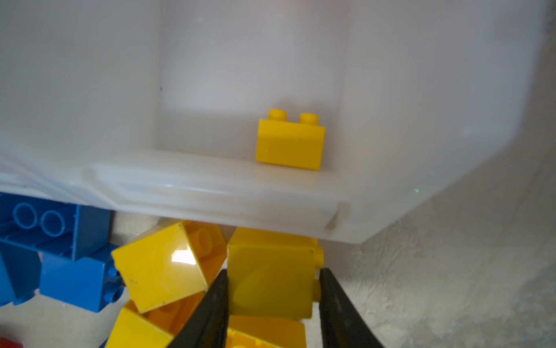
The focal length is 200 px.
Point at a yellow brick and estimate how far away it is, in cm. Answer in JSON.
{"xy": [290, 144], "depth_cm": 9.3}
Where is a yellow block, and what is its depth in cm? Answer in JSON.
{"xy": [275, 261], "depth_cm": 8.4}
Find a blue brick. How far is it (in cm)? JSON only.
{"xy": [47, 226], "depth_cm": 10.6}
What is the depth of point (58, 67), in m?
0.060
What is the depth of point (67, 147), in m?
0.067
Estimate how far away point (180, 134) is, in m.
0.110
